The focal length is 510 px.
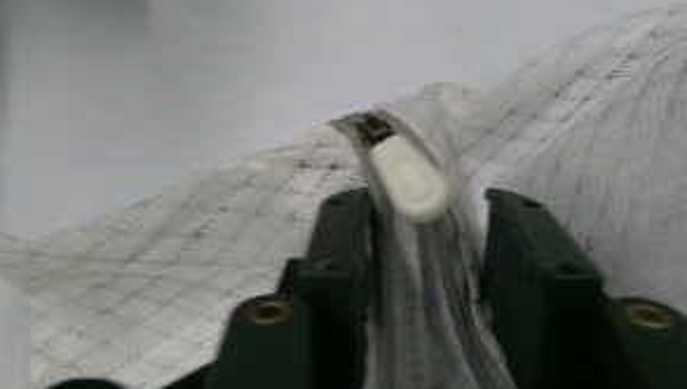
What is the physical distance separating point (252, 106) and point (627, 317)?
0.342ft

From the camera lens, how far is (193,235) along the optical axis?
0.105m

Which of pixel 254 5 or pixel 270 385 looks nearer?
pixel 270 385

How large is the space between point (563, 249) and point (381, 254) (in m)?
0.030

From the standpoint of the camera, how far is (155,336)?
4.11 inches

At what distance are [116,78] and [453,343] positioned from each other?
117 mm

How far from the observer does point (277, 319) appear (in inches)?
2.56

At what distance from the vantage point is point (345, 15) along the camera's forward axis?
0.150 meters

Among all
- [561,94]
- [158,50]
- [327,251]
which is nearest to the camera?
[327,251]

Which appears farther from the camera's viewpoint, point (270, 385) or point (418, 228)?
point (418, 228)

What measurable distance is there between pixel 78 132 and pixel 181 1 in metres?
0.051

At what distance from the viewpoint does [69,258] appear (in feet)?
0.401

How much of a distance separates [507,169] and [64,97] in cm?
11.9

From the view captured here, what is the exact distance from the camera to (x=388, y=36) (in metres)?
0.146

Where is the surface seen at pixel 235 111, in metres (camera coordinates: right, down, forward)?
(-0.028, -0.022, 0.137)

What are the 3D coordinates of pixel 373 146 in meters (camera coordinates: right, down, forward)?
(0.006, -0.009, 0.097)

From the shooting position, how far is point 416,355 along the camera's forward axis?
3.24 inches

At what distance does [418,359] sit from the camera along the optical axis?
3.24 inches

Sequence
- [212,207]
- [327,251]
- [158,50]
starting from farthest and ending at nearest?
[158,50], [212,207], [327,251]

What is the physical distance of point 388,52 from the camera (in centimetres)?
14.3

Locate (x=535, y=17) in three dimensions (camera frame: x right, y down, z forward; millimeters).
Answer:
(56, -52, 145)

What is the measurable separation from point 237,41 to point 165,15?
0.026 metres

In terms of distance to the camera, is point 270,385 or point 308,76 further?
point 308,76
